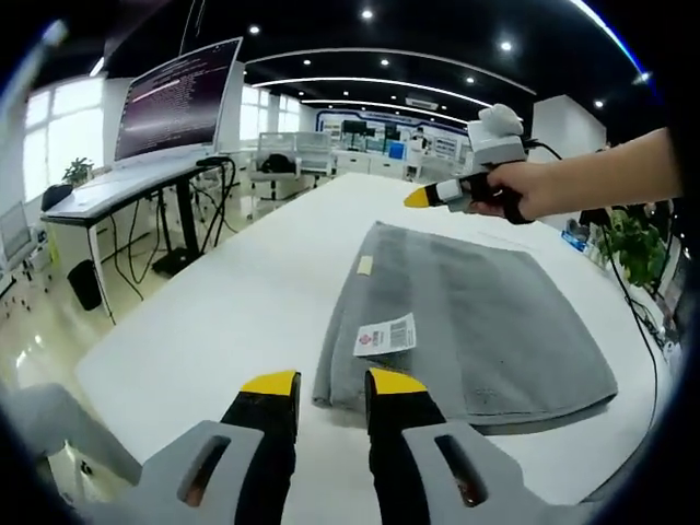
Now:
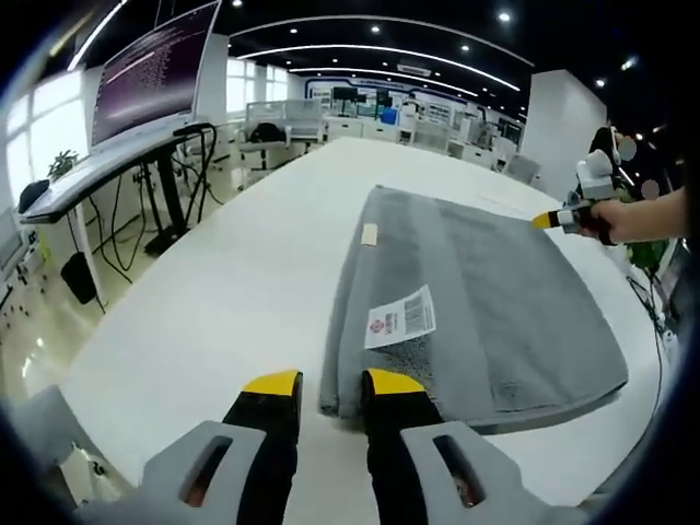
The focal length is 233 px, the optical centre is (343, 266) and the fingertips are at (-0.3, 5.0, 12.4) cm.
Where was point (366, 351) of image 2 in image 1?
[355, 358]
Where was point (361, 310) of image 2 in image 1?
[353, 326]
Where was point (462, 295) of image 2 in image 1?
[445, 318]
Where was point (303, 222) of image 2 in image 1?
[309, 252]
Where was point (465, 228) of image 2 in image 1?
[455, 259]
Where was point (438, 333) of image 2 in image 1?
[418, 349]
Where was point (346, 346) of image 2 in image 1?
[339, 352]
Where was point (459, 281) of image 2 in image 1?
[444, 306]
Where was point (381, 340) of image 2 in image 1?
[368, 350]
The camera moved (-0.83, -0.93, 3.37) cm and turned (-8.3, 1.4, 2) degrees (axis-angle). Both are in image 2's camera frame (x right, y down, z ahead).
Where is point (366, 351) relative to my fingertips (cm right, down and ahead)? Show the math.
Same point in image 1: (355, 358)
Lens distortion: small
With the camera's turn undone = (355, 358) rotated by (8.3, -1.4, -2) degrees = (351, 320)
Shift in y = 320 - 351 = -31 px
Pixels from centre = 320 - 266 = 54 px
Depth = (focal length * move down - pixels from centre * move ahead) / shift = (233 * (-0.93) - 54 * 3.37) / (-31) = (-216.69 - 181.98) / (-31) = -398.67 / (-31) = 12.9 cm
Right of the camera: about 1.4 cm
Down from the camera: about 4.9 cm
Offset = (right, down, depth) - fingertips = (1.4, 4.9, 12.9) - (-0.3, 5.0, 12.4) = (1.7, -0.1, 0.5) cm
Is that point where the fingertips would close? yes
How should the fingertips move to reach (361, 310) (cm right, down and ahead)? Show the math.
Same point in image 1: (353, 326)
Lens distortion: small
With the camera's turn undone = (353, 326) rotated by (8.3, -1.4, -2) degrees = (349, 291)
Shift in y = 291 - 310 = -19 px
Pixels from centre = 291 - 266 = 25 px
Depth = (focal length * move down - pixels from centre * move ahead) / shift = (233 * (-0.93) - 25 * 3.37) / (-19) = (-216.69 - 84.25) / (-19) = -300.94 / (-19) = 15.8 cm
Right of the camera = (x - centre x) * depth / focal length = (361 - 343) * 15.8 / 233 = 1.2 cm
Down from the camera = (y - centre y) * depth / focal length = (310 - 266) * 15.8 / 233 = 3.0 cm
Offset = (right, down, depth) - fingertips = (1.2, 3.0, 15.8) - (-0.3, 5.0, 12.4) = (1.5, -2.0, 3.4) cm
Is that point where the fingertips would close? no
